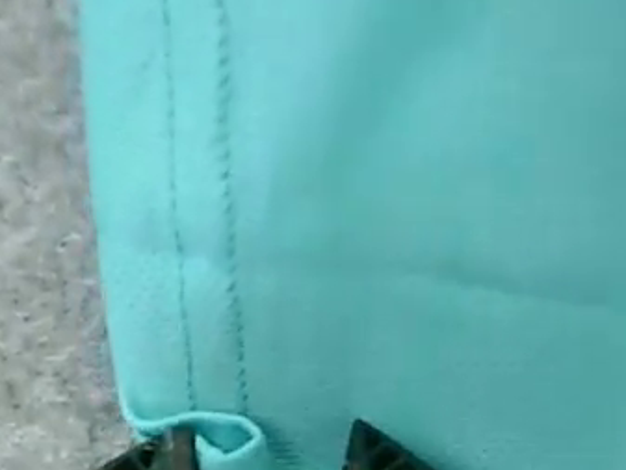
Query: Looking at this photo, what's the depth of pixel [147, 36]?
A. 852 mm
B. 215 mm
C. 108 mm
D. 428 mm
Result: C.
Query: Compute the depth of pixel [426, 417] in camera coordinates.
A. 121 mm
B. 331 mm
C. 200 mm
D. 74 mm
Result: A.
Query: depth from camera for pixel [242, 326]
A. 226 mm
B. 118 mm
Result: B.
Query: Distance of pixel [335, 117] from camera < 50 mm?
A. No
B. Yes
Result: A.
Query: Tell me the distance between the camera and pixel [430, 339].
A. 921 mm
B. 120 mm
C. 466 mm
D. 236 mm
Result: B.
Query: Pixel [227, 192] is how far from the camera?
A. 112 mm
B. 372 mm
C. 204 mm
Result: A.
